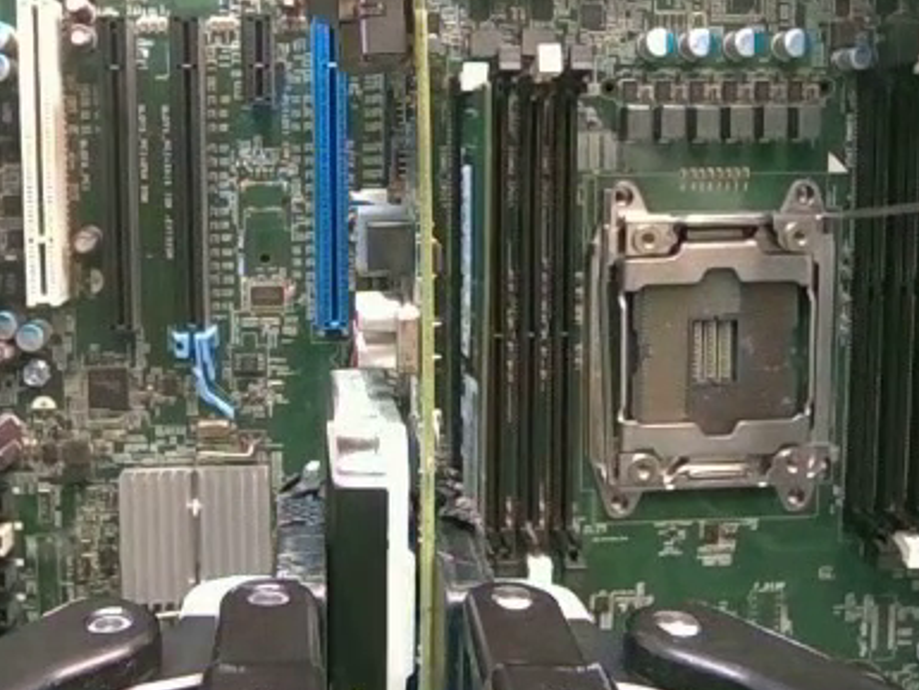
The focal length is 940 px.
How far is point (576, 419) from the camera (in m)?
0.283
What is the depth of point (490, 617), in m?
0.103
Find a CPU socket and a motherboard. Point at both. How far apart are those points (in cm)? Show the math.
CPU socket: pixel (714, 302), depth ≈ 28.3 cm
Motherboard: pixel (676, 39), depth ≈ 27.7 cm
Gap across the image ≈ 7.9 cm
Depth gap = 28.3 - 27.7 = 0.6 cm
Straight-line distance = √(gap across the image² + depth gap²) = √(7.9² + 0.6²) = 7.9 cm
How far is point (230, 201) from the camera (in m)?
0.277
